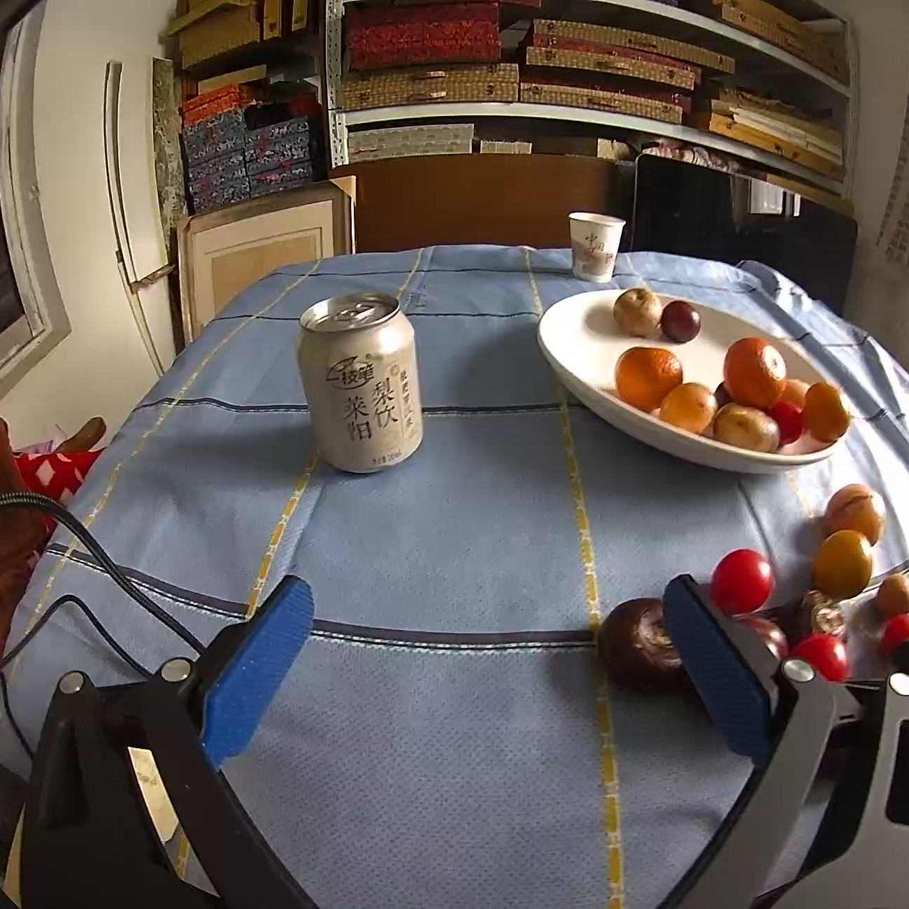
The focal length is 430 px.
I'm trying to tell which is farther from the camera, the pale drink can @ (359,383) or the paper cup @ (595,245). Format: JSON Answer: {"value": "paper cup"}
Width of the pale drink can @ (359,383) please. Give it in millimeters. Format: JSON Answer: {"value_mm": 62}
